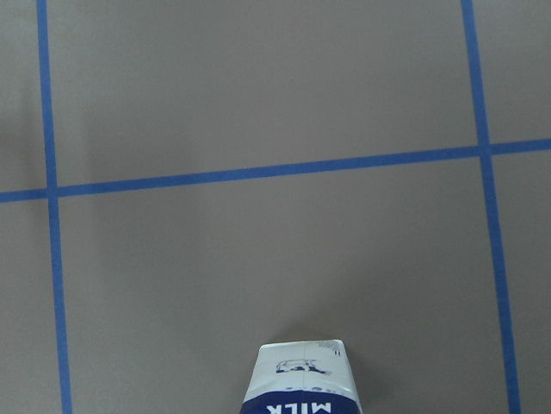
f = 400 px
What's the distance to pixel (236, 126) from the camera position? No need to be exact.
37cm
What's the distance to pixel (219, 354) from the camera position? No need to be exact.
36cm
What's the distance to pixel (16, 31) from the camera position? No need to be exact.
39cm
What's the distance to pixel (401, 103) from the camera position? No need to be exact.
36cm
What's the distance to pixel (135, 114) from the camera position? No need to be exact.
38cm
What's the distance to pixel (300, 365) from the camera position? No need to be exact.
29cm
